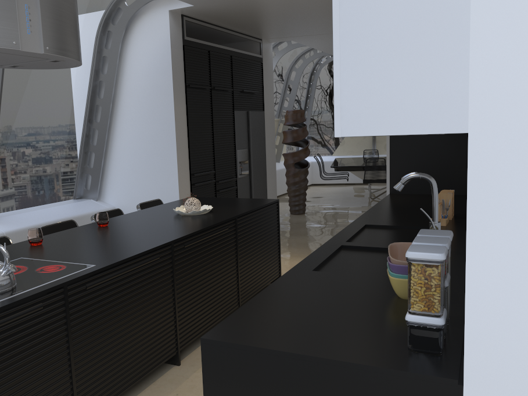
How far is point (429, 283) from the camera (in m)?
1.637
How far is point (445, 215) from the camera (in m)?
3.450
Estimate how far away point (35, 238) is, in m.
3.327
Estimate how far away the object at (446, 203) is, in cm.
370.9
